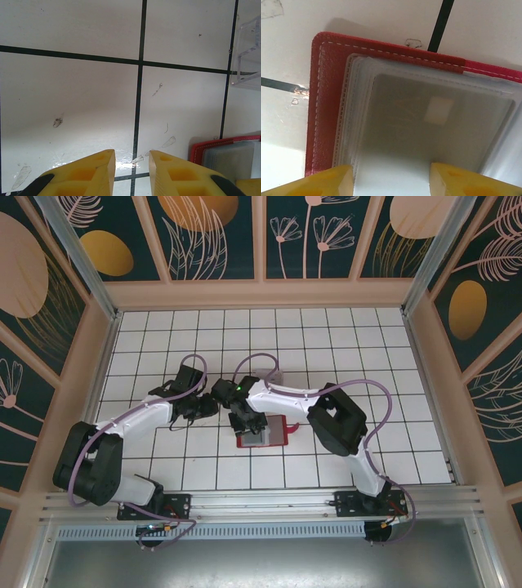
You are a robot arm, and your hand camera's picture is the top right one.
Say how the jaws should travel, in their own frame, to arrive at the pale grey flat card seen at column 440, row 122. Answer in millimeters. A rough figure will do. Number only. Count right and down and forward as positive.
[19, -27, 1]
